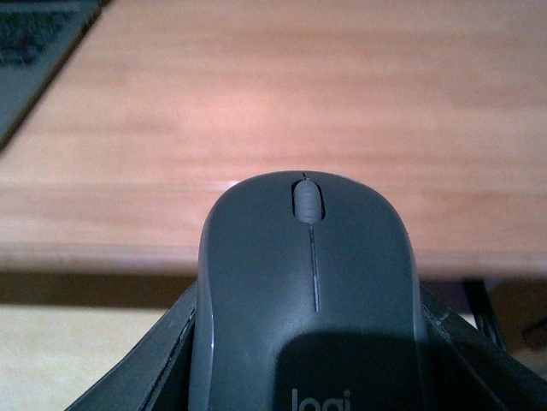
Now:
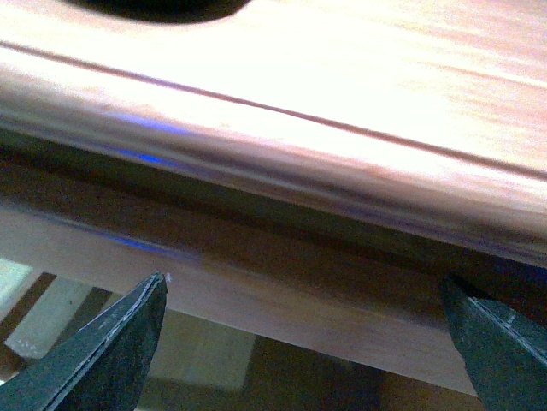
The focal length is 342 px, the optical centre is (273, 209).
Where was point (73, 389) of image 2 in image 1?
on the gripper
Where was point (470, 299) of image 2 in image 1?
on the gripper
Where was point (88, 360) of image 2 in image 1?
on the gripper
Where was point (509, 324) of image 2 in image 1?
on the gripper
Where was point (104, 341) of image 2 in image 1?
on the gripper
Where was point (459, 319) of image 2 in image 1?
on the gripper
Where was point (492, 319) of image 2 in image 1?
on the gripper
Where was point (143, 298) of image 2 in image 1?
on the gripper
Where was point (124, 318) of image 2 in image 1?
on the gripper
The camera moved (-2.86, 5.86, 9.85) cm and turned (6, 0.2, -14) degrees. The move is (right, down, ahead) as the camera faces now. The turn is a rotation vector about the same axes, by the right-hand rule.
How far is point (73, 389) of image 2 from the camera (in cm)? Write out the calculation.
Same point in image 1: it moves with the camera, so can't triangulate
Depth ≈ 6.1 cm
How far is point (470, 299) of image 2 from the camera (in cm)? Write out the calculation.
Same point in image 1: it moves with the camera, so can't triangulate
Depth ≈ 8.7 cm
